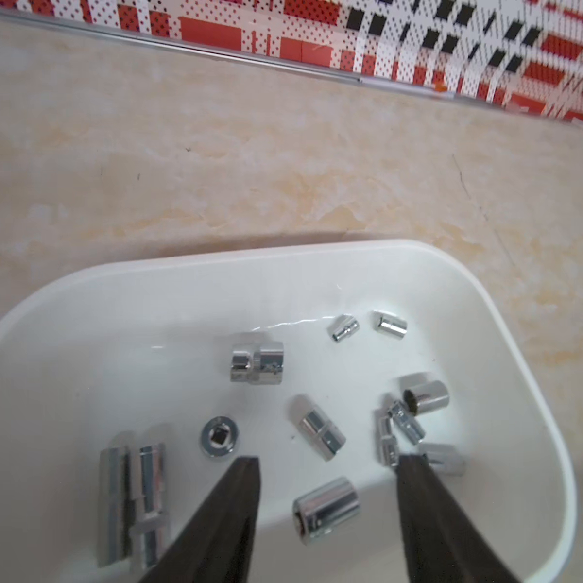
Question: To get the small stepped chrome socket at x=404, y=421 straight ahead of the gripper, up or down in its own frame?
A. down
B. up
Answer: A

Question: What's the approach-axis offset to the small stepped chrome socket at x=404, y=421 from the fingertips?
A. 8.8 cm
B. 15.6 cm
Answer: A

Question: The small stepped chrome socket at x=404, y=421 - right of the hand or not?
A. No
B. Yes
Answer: B

